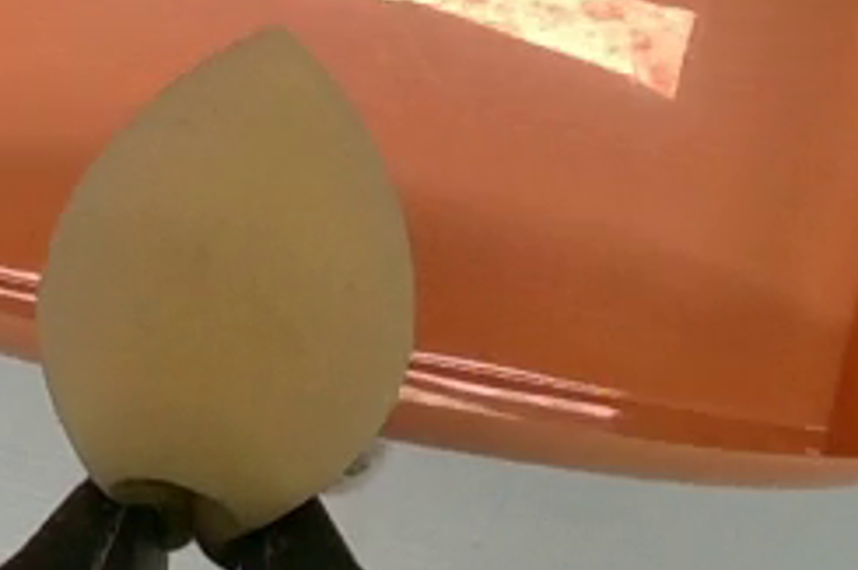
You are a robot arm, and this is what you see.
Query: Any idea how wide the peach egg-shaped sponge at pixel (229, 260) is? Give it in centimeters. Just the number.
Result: 3.9
